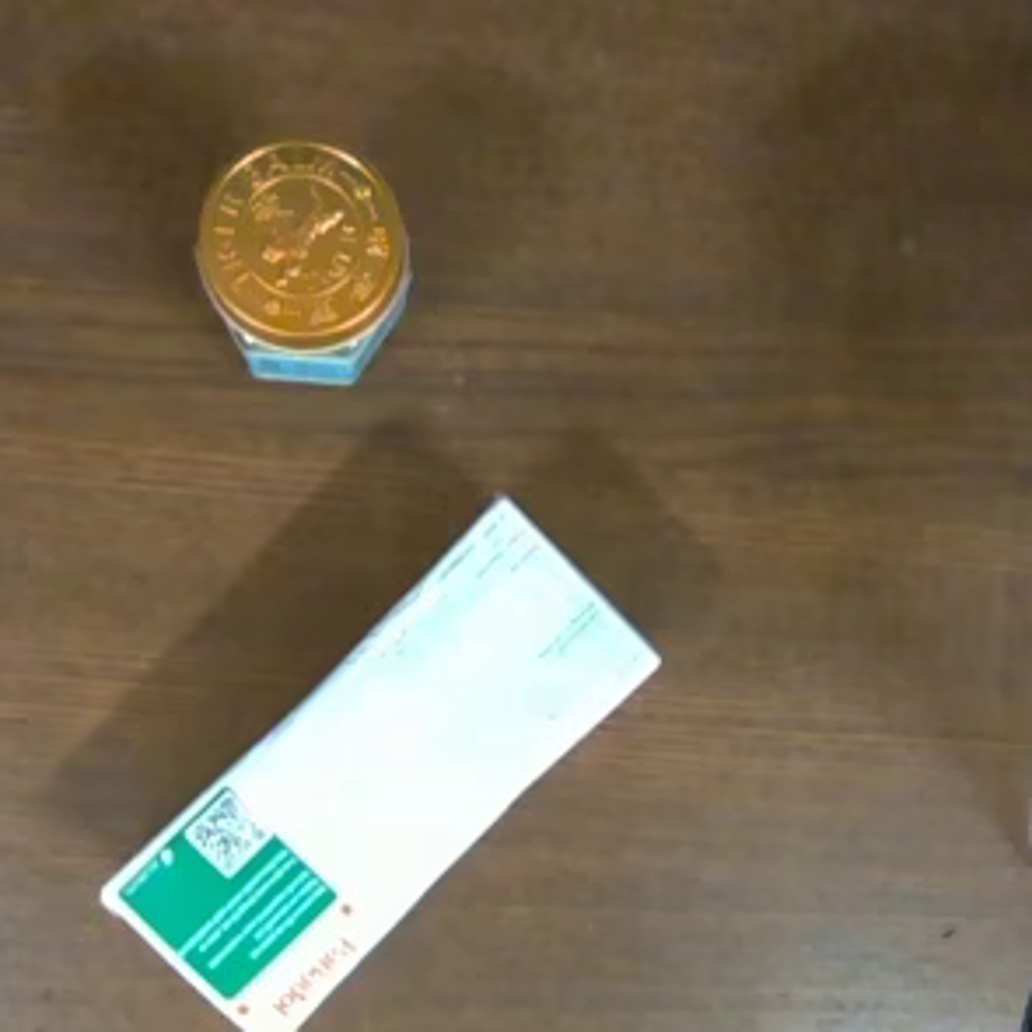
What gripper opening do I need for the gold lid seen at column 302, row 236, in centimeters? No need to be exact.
4 cm
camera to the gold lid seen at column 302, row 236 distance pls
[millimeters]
217 mm
